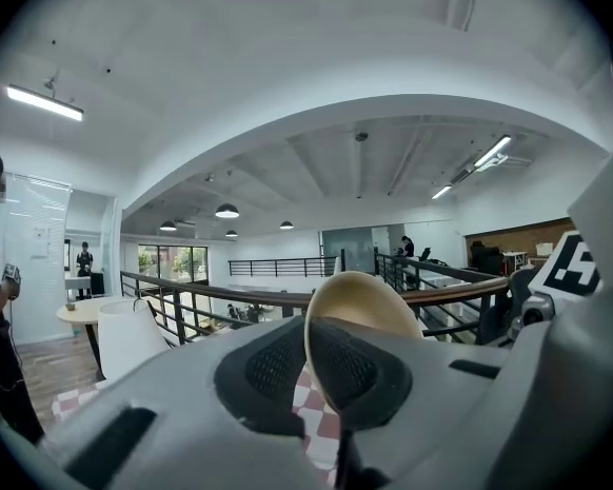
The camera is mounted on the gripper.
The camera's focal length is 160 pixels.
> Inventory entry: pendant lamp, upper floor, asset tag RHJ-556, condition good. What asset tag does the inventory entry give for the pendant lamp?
RHJ-556
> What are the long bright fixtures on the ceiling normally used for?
Lighting the room
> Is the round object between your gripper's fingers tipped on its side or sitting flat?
It is tipped on its side.
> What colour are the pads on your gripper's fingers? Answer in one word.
Black
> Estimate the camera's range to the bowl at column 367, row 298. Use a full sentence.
The estimated depth of the bowl at column 367, row 298 from the camera is 0.14 m.
